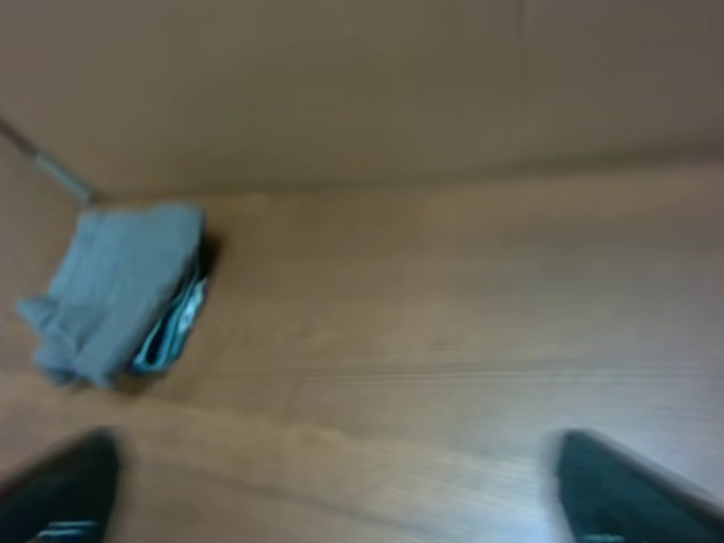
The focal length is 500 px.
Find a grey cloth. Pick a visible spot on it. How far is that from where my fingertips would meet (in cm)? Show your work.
Where the fingertips would meet: at (336, 454), depth ~ 9.5 cm
Grey cloth: at (95, 313), depth ~ 72.8 cm
Forward = object depth - fingertip depth = 72.8 - 9.5 = 63.3 cm
Right of the fingertips ~ -35.7 cm
Down from the fingertips ~ 2.6 cm
Distance = sqrt(forward**2 + right**2 + down**2) = sqrt(63.3**2 + (-35.7)**2 + 2.6**2) = 72.7 cm
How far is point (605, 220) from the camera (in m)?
0.572
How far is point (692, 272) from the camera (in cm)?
50.3
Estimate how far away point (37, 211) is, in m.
0.991
